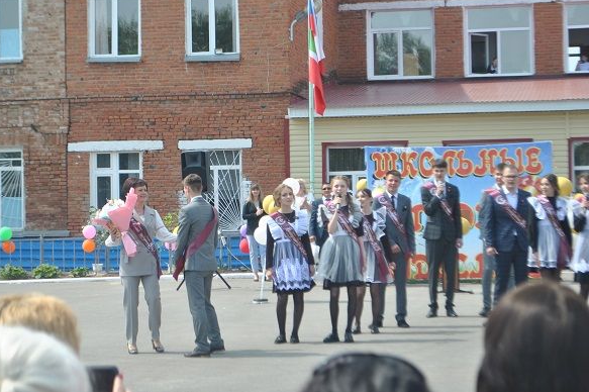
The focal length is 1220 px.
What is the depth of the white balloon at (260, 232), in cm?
1734.4
